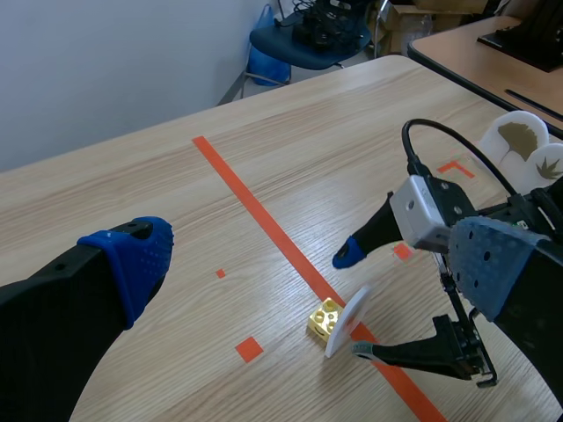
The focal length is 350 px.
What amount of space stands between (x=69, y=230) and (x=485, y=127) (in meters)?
0.68

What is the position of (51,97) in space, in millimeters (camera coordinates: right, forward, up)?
(-574, 842, 297)

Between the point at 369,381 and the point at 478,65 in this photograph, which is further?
the point at 478,65

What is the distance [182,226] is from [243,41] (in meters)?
1.67

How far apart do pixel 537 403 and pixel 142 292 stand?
38.1 centimetres

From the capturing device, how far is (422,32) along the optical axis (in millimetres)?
2123

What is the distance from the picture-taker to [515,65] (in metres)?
0.78

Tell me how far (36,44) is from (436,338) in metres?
0.97

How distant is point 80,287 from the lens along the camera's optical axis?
0.08 metres

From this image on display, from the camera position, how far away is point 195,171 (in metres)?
0.49

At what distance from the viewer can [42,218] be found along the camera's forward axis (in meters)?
0.42

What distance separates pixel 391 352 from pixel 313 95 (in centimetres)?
51.3

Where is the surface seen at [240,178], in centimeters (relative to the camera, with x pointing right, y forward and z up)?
(-6.2, 48.7, 5.6)

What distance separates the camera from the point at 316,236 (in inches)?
16.91

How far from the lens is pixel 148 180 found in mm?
473

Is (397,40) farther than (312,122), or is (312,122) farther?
(397,40)

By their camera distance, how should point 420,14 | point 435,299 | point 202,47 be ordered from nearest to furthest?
point 435,299
point 202,47
point 420,14

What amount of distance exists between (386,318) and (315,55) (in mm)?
1371

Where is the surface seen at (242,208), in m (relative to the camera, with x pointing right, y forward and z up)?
(-0.055, 0.450, 0.011)

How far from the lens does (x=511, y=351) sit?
0.35 metres

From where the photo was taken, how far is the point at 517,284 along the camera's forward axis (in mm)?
83

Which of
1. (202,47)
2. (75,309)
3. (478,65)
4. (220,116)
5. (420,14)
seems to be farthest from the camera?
(420,14)

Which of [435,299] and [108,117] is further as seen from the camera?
[108,117]
